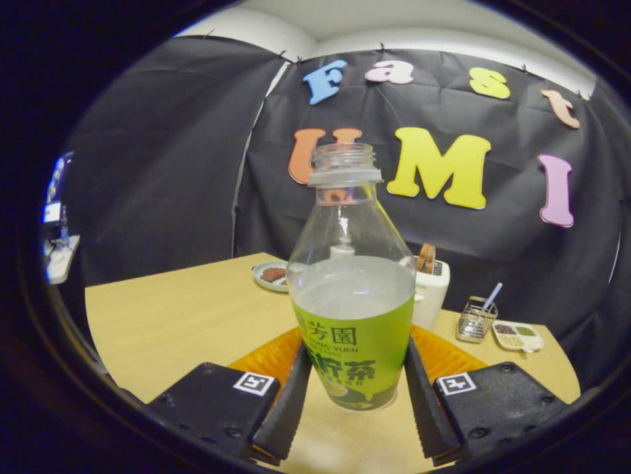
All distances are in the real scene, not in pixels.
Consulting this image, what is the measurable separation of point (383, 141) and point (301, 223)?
0.481 metres

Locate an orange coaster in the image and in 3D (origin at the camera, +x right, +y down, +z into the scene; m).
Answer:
[262, 359], at (-0.033, 0.074, 0.094)

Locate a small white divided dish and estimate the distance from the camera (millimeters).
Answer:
(518, 335), 277 millimeters

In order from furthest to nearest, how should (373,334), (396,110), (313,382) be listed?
1. (396,110)
2. (313,382)
3. (373,334)

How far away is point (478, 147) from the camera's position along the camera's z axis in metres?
0.493

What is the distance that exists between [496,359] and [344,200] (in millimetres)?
505

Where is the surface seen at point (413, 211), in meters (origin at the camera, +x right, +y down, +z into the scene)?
(0.314, -0.097, 0.628)

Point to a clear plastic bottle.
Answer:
(354, 316)

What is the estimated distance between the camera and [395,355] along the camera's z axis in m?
0.090

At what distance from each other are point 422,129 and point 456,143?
0.138m

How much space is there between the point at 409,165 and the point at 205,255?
980mm

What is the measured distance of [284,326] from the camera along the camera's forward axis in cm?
40.8

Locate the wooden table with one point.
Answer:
[183, 322]

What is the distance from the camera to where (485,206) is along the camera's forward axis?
19.73 inches

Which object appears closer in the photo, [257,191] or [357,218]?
[357,218]

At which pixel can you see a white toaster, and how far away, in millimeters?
[431, 296], 370 millimeters

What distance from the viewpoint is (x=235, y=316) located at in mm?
412

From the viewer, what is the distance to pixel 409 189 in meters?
0.634

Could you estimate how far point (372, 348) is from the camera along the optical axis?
83mm

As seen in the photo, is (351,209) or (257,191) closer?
(351,209)

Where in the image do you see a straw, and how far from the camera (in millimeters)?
(492, 296), 378 millimeters

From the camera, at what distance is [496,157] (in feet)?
1.511

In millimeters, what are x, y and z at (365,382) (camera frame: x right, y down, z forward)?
(22, 94, 90)
